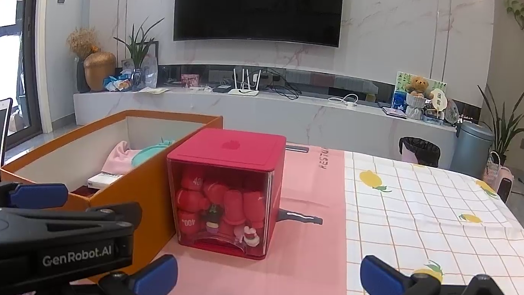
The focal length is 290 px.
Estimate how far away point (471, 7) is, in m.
1.352
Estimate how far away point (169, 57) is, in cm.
202.4
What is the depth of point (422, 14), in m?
1.497
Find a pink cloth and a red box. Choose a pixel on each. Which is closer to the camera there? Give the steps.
Pink cloth: pixel (117, 164), depth ≈ 42.9 cm
Red box: pixel (224, 175), depth ≈ 30.5 cm
Compare the depths: 30.5 < 42.9
Closer to the camera: red box
